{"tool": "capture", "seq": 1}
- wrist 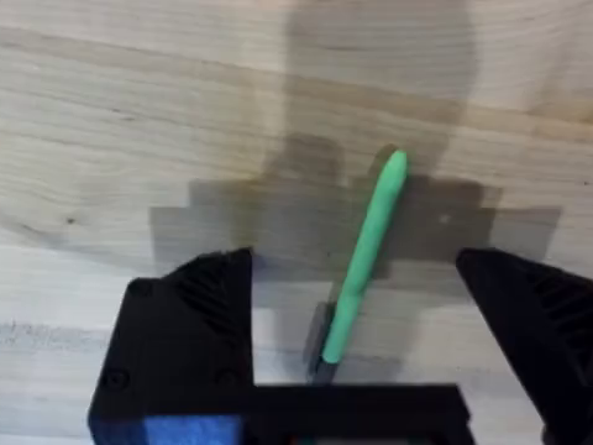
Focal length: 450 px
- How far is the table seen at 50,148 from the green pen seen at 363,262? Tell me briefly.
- ~5.5 inches
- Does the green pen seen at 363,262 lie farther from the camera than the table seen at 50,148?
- yep
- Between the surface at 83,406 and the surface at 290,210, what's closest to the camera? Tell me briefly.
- the surface at 290,210
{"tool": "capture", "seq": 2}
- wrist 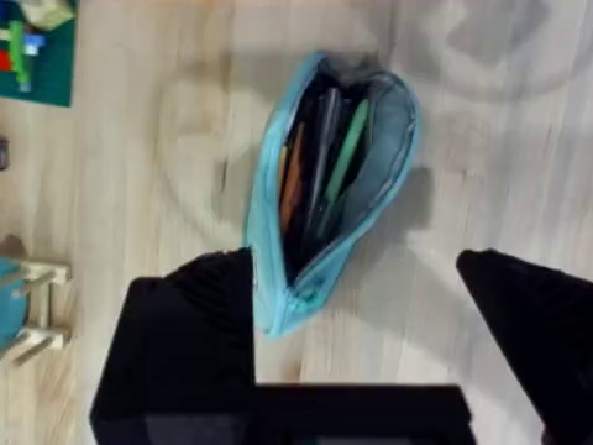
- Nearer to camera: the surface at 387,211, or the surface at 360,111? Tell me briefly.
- The surface at 360,111, I think.
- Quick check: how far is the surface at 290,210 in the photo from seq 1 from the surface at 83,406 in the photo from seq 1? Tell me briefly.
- Around 6.6 inches.
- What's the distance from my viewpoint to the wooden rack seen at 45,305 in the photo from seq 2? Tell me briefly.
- I'd estimate 16.7 inches.
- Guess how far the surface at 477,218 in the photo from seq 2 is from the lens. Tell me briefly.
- Maybe 16.3 inches.
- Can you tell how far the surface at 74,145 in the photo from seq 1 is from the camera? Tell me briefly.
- Somewhere near 6.8 inches.
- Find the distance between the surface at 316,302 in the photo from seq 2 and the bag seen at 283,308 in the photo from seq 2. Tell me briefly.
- Estimated: 1.3 inches.
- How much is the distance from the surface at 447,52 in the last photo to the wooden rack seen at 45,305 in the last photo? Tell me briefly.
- It comes to 17.2 inches.
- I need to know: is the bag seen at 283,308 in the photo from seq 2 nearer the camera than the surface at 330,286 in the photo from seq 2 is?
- yep
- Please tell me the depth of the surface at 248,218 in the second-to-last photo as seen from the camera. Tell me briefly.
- Maybe 7.7 inches.
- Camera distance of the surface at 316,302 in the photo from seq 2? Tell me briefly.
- Around 13.9 inches.
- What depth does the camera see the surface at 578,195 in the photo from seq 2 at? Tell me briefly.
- Maybe 16.1 inches.
